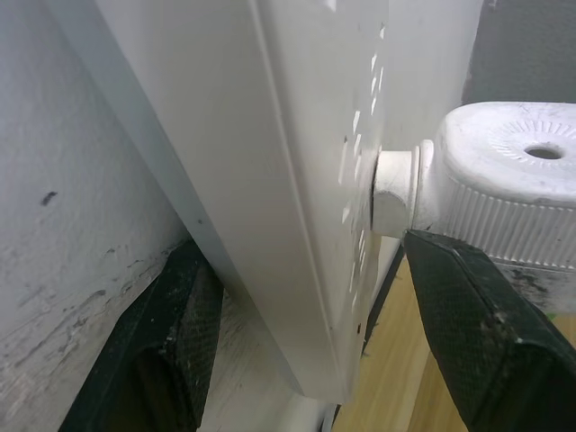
The camera is separated from pixel 524,112 by 4.2 in.
Of pixel 428,174 and pixel 251,278, the one nearer the lens is pixel 251,278.
Of pixel 308,351 and pixel 164,403, the one with the larger depth is pixel 308,351.
As far as I can tell, pixel 96,156 is 2.5 in from the camera.
The depth of pixel 551,227 is 3.1 in.
The actual distance between pixel 96,156 and pixel 308,351 is close to 2.8 in.
